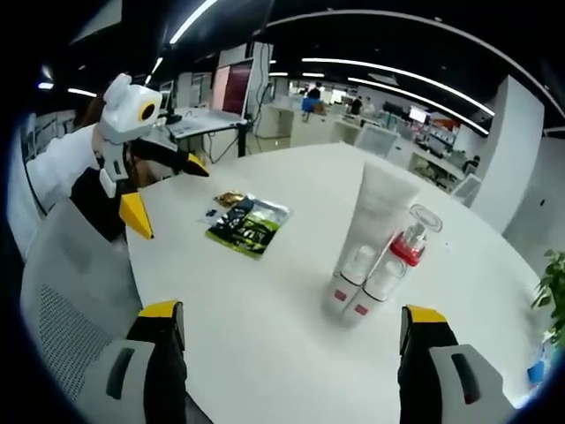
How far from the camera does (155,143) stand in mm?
188

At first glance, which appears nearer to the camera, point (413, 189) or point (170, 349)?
point (170, 349)

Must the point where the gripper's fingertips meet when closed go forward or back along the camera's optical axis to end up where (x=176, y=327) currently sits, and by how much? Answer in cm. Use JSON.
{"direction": "back", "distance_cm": 5.7}

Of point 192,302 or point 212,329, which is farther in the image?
point 192,302

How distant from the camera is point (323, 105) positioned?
98.62 inches

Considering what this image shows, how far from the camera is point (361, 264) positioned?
0.554ft

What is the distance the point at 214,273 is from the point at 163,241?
131 millimetres

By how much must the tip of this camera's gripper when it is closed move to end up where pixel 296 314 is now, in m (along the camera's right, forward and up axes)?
(-0.008, 0.099, -0.069)

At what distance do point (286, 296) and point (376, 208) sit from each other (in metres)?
0.168

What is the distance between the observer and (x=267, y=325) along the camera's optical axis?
209 millimetres

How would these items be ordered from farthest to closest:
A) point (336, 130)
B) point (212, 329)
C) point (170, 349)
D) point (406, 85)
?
point (406, 85) > point (336, 130) > point (212, 329) > point (170, 349)

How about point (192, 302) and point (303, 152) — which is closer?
point (192, 302)

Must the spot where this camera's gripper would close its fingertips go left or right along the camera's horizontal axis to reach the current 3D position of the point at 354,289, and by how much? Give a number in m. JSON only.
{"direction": "right", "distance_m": 0.053}

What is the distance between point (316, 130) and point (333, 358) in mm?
2795

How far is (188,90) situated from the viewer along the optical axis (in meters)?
3.361

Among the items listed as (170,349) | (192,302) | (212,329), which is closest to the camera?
(170,349)

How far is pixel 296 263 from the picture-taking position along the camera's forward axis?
298mm

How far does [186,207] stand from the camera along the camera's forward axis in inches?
14.81

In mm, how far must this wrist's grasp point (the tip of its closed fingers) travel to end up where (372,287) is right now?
76

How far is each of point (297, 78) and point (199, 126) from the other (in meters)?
5.135

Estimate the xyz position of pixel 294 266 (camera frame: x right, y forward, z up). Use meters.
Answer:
(0.001, 0.293, -0.073)

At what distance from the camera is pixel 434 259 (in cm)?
34.3

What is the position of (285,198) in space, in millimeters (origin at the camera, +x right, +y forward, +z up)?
(-20, 454, 54)

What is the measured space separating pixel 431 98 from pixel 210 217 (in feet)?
19.135

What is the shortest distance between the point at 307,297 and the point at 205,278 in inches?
6.06

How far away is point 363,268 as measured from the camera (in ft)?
0.550

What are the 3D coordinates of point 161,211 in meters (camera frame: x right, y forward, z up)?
(-0.304, 0.350, 0.021)
